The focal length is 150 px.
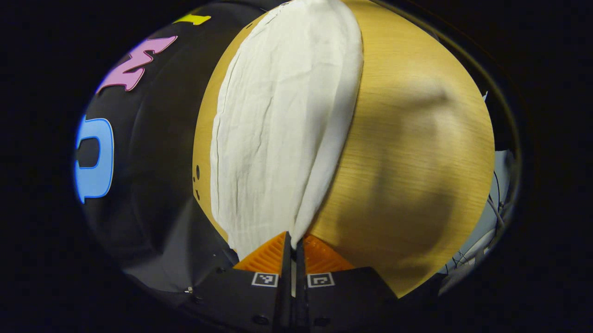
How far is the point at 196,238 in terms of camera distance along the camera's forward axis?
506mm

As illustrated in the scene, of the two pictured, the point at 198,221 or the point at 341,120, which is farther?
the point at 198,221

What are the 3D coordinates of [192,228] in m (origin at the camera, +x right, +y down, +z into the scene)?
(-0.487, 0.316, 0.517)

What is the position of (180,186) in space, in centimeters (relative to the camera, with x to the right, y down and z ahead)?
(-51.6, 9.0, 51.6)

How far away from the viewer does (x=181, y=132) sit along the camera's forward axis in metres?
0.478

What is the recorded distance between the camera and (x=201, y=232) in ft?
1.789

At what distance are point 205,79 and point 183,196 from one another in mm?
639

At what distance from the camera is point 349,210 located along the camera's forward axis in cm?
10.5

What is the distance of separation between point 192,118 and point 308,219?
0.685 meters

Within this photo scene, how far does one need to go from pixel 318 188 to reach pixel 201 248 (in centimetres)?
70.9

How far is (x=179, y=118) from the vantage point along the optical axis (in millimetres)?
447

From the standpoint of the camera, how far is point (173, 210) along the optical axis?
47.5 cm

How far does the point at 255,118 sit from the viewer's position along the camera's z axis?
17.9 cm

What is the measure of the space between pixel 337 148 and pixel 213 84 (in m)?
0.586

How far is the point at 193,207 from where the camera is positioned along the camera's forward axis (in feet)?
1.876

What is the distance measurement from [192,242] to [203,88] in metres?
0.818

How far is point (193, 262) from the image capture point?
402mm

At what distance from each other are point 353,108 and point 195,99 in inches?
27.62

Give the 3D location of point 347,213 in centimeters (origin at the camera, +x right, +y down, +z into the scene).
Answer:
(4.0, 3.9, 10.6)
